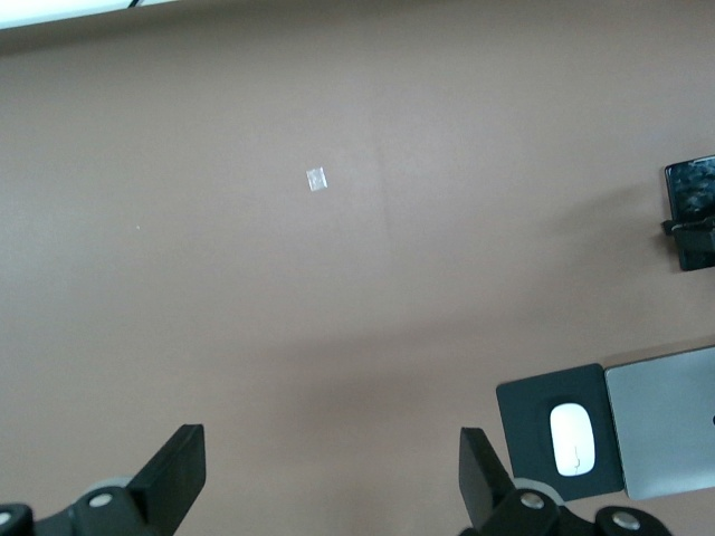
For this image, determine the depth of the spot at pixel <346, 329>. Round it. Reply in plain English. 65 centimeters from the camera.
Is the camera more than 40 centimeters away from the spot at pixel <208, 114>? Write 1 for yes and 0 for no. 1
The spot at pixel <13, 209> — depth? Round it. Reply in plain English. Roughly 65 centimeters from the viewpoint.
